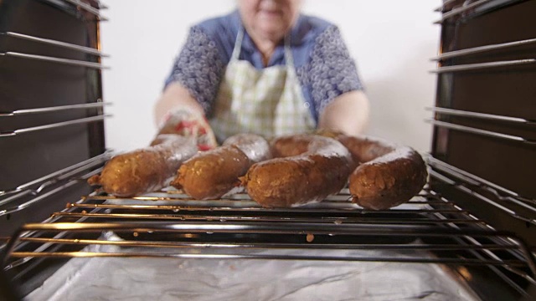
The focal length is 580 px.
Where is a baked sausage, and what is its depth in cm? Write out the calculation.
Position in the image: (145, 166)
Endpoints: (90, 184), (195, 145)
Size in pixels = √((195 - 90)² + (184 - 145)²) = 112 px
Real size ≈ 11.7 cm
Distance from the camera = focal length × real size / size in pixels = 580 × 11.7 / 112 = 60.6 cm
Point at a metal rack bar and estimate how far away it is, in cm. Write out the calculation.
Position in the image: (262, 256)
Endpoints: (15, 252), (522, 264)
Size in pixels = √((522 - 15)² + (264 - 252)²) = 507 px
Real size ≈ 44.6 cm
Distance from the camera = focal length × real size / size in pixels = 580 × 44.6 / 507 = 51.0 cm
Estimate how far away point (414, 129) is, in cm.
80.6
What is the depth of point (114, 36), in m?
0.785
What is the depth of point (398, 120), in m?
0.813
